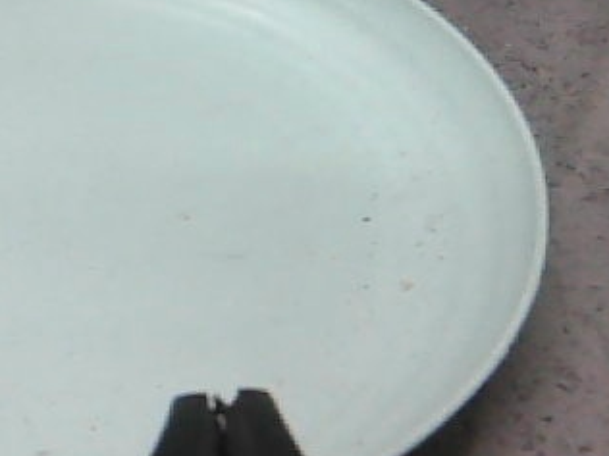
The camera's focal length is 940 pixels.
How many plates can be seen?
There is one plate.

What's the z-distance of pixel (178, 29) from the camera?
about 10.7 inches

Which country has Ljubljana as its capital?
Slovenia

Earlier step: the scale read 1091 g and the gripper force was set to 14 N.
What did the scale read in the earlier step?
The scale read 1091 g.

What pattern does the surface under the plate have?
Dark speckles

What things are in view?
A pale plate with small specks on it, a speckled brownish surface, and the dark tips of a gripper.

Compute the depth of pixel (338, 206) in camera coordinates.
about 8.8 inches

Determine whether pixel (83, 127) or pixel (538, 122) is closer to the camera.
pixel (83, 127)

Tell me the distance from the viewpoint to the pale green plate at (76, 210).
about 8.3 inches

